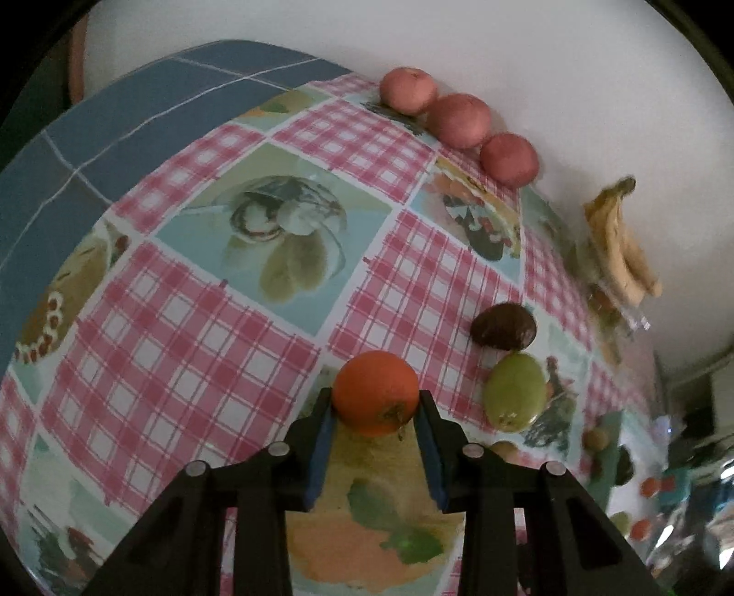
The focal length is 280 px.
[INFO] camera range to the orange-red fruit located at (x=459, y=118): 10 inches
